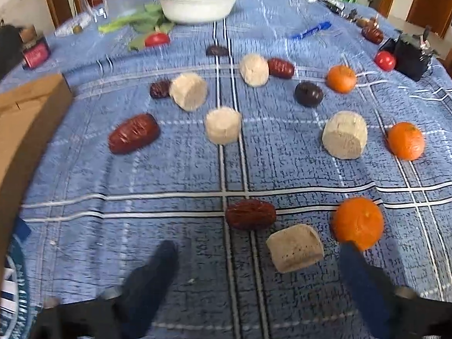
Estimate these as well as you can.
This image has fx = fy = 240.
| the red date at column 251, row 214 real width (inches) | 0.8 |
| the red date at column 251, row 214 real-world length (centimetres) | 3.1 |
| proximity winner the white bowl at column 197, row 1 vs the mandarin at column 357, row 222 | mandarin |
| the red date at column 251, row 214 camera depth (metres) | 0.140 |
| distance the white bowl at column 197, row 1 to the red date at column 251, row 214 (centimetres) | 31.0 |
